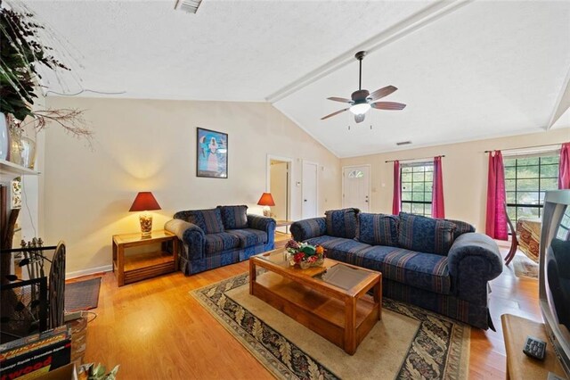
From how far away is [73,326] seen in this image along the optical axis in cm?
151

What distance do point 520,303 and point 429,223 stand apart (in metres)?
1.09

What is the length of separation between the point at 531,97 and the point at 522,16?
177 cm

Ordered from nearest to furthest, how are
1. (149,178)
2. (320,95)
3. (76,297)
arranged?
(76,297)
(149,178)
(320,95)

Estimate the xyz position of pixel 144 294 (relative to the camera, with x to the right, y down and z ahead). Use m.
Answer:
(-1.53, 1.14, 2.29)

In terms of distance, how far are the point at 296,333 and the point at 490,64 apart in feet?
12.9

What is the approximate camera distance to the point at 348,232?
117 inches

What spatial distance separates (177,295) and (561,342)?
2.72 meters

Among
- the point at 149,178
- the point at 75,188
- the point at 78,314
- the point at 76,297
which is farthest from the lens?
the point at 149,178

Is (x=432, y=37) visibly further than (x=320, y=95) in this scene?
No

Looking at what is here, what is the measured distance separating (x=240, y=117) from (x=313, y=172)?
2.60 meters

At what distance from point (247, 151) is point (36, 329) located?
3.74 m

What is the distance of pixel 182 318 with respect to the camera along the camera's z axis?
1.89m

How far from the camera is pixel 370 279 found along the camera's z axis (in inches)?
67.8

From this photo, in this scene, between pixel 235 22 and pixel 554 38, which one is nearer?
pixel 235 22

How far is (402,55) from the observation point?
2.84 metres

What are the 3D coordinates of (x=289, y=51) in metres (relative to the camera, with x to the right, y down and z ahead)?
(0.06, -1.67, 2.52)

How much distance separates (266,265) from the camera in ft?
6.81

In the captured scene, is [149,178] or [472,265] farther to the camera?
[149,178]

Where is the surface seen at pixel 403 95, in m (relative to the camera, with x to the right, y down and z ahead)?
(2.06, -1.65, 3.63)

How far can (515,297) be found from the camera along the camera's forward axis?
222 cm

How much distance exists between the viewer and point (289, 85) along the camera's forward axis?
3742mm

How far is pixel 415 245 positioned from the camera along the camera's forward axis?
239cm
